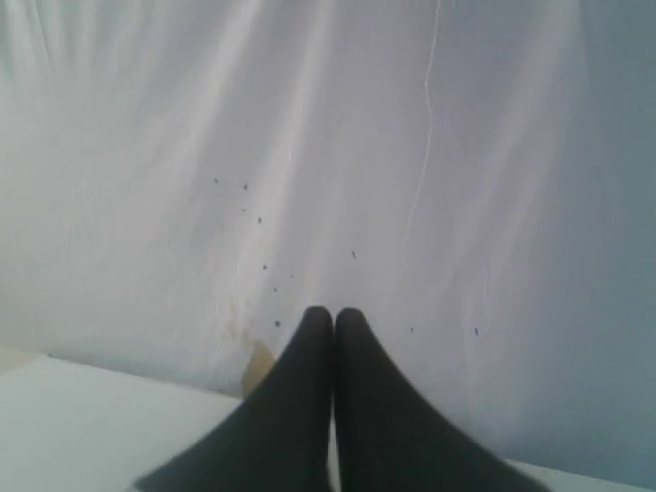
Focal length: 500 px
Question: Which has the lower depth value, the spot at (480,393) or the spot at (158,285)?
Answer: The spot at (480,393)

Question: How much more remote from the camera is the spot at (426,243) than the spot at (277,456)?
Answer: 0.639 metres

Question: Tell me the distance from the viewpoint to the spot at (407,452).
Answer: 0.064 metres

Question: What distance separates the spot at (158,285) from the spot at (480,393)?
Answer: 0.637 metres

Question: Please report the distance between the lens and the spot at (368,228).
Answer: 0.732 metres

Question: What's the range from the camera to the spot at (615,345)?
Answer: 0.635 metres

